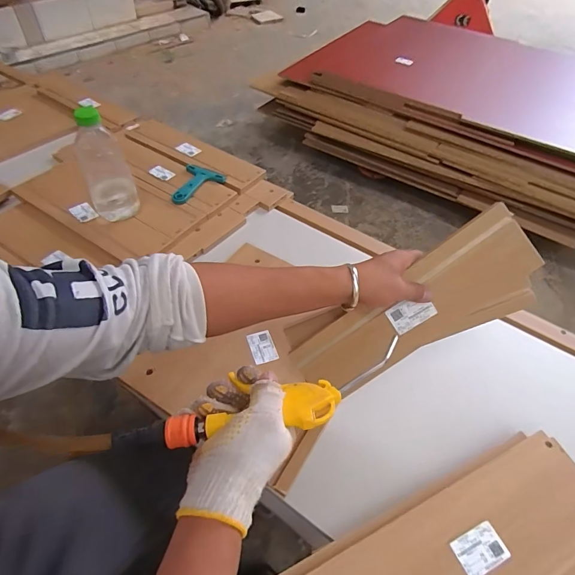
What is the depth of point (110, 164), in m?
0.72
